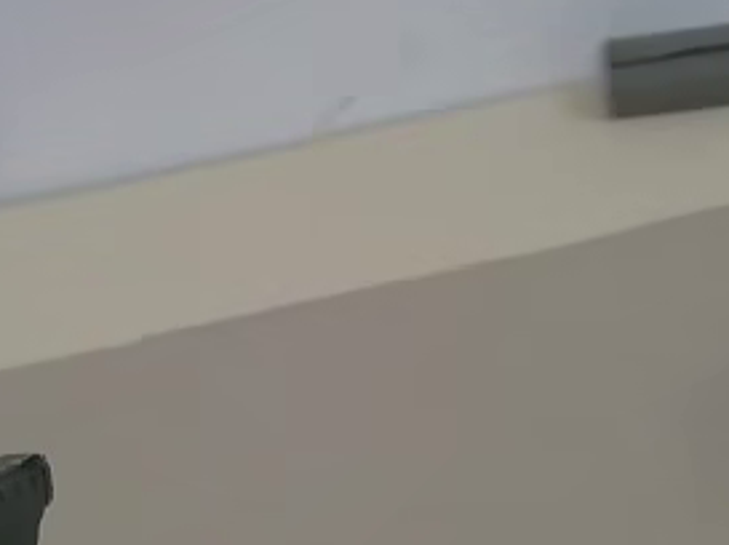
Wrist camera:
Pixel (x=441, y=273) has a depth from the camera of 429 millimetres.
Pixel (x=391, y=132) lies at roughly 593 millimetres from the camera.
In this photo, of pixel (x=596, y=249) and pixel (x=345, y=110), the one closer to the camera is pixel (x=596, y=249).
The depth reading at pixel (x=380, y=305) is 413 millimetres.
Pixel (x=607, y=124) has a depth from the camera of 544 millimetres.
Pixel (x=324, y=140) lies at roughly 600 millimetres from the camera.
